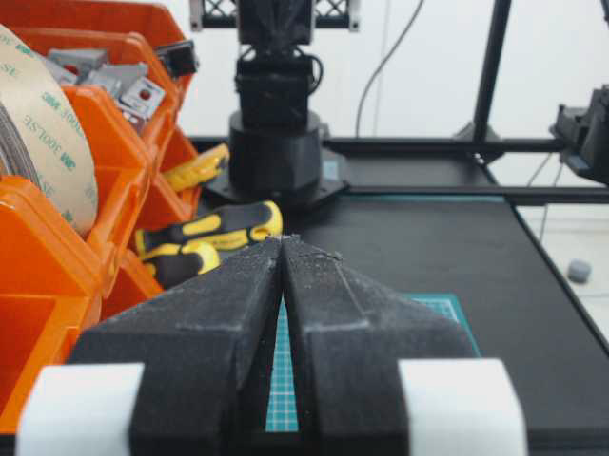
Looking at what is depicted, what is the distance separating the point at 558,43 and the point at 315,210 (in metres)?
1.635

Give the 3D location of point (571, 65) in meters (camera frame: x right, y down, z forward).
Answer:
(0.953, -0.547, 2.067)

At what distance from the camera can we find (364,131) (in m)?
2.150

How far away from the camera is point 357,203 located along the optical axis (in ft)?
2.572

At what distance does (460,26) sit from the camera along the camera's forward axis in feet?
6.536

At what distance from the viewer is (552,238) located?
2114mm

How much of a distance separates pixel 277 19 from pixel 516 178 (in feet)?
5.611

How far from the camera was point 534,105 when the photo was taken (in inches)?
83.80

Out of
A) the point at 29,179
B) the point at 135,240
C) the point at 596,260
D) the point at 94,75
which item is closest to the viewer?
the point at 29,179

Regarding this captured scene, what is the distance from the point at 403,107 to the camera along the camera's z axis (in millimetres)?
2118

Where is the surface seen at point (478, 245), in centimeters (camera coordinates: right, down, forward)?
(21.5, 2.5, 70.6)

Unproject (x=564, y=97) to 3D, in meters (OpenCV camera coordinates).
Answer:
(0.955, -0.448, 2.123)

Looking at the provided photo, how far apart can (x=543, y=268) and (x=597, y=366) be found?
15.3 centimetres

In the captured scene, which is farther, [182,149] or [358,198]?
[358,198]

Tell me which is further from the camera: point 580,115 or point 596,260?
point 596,260

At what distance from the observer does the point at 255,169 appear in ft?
2.503

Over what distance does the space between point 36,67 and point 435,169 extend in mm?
737

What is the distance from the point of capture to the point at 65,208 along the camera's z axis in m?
0.223

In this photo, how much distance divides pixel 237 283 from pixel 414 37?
2032mm

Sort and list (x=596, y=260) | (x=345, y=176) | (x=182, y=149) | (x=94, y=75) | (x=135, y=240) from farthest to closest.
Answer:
(x=596, y=260) > (x=345, y=176) > (x=182, y=149) > (x=135, y=240) > (x=94, y=75)

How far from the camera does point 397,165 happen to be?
35.22 inches

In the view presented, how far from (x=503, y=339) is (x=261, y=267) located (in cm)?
49.7

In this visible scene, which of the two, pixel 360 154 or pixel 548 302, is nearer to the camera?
pixel 548 302
